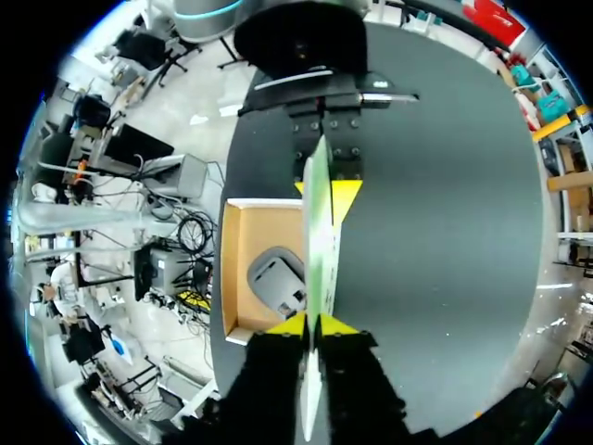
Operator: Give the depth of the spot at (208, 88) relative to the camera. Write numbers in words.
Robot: One hundred fifteen centimetres.
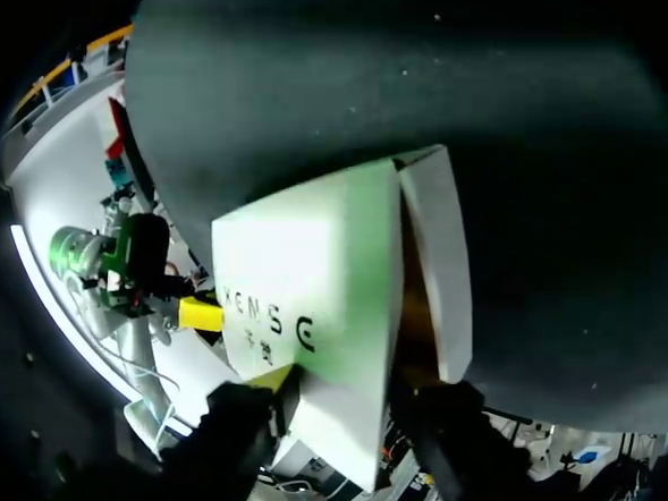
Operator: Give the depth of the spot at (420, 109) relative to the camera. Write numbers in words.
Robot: Eight centimetres.
